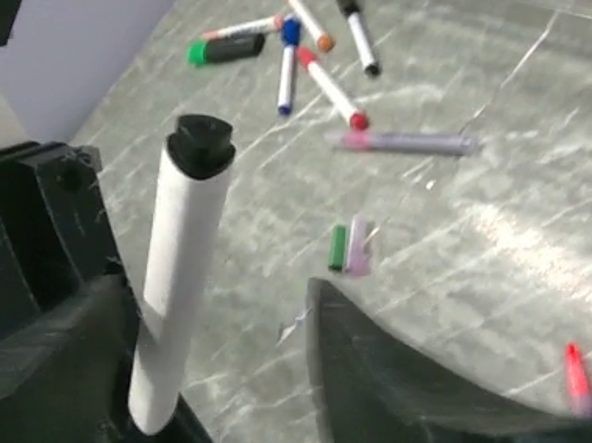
Looking at the white pen, how wide is it?
=> Approximately 12 millimeters
